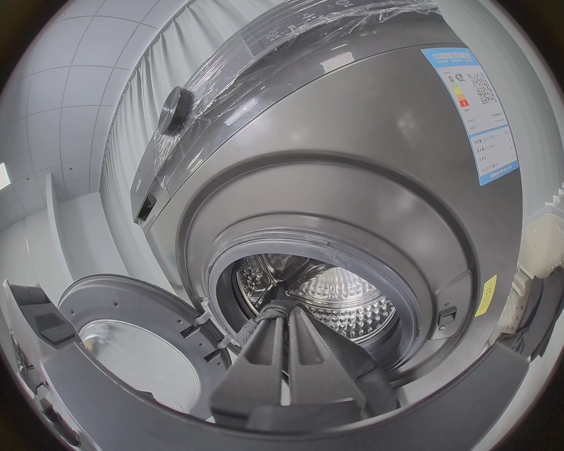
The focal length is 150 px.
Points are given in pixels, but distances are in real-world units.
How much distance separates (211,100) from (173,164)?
0.314 ft

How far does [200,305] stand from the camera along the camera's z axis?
280 millimetres

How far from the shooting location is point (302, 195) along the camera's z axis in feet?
0.412

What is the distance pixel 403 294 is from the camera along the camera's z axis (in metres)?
0.113

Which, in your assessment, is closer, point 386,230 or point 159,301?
point 386,230

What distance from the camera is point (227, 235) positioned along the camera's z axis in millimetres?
179

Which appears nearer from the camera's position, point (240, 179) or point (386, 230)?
point (386, 230)

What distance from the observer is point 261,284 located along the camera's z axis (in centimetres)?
53.9

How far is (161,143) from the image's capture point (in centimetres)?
16.0

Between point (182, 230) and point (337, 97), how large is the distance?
24.5cm

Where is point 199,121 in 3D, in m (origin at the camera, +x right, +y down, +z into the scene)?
(-0.082, -0.103, 0.120)

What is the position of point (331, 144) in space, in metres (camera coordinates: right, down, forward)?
(0.034, -0.057, 0.097)

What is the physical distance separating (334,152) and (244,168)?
0.078 metres

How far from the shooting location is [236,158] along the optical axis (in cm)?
12.7

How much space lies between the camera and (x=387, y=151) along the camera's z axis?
0.275 ft

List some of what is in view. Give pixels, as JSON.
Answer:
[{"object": "cloth", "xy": [361, 367]}]

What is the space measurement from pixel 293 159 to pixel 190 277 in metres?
0.280

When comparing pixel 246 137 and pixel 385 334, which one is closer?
pixel 246 137
